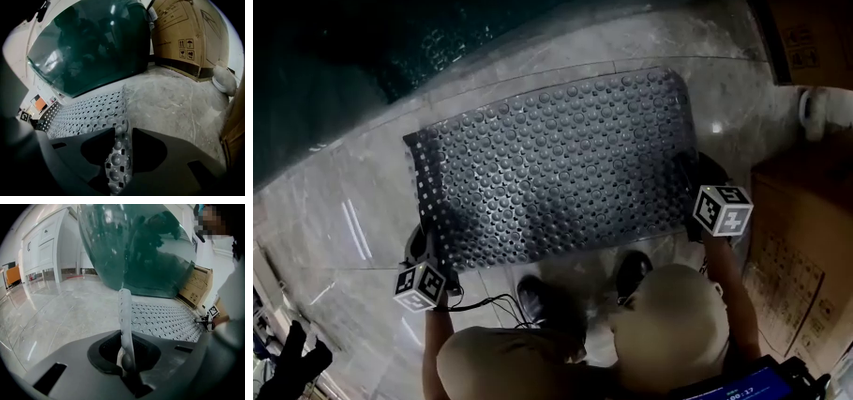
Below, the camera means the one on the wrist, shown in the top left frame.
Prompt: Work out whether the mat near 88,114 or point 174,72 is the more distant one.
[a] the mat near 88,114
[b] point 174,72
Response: b

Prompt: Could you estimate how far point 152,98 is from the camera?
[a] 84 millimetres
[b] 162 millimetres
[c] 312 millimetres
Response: b

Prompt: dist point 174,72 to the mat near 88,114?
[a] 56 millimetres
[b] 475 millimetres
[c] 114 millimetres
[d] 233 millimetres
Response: b

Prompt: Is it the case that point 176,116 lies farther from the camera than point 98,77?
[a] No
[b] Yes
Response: a

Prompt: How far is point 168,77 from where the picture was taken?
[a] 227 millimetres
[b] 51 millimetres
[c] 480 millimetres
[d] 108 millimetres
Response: a

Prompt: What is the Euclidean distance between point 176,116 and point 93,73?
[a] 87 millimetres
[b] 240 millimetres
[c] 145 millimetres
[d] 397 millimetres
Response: d

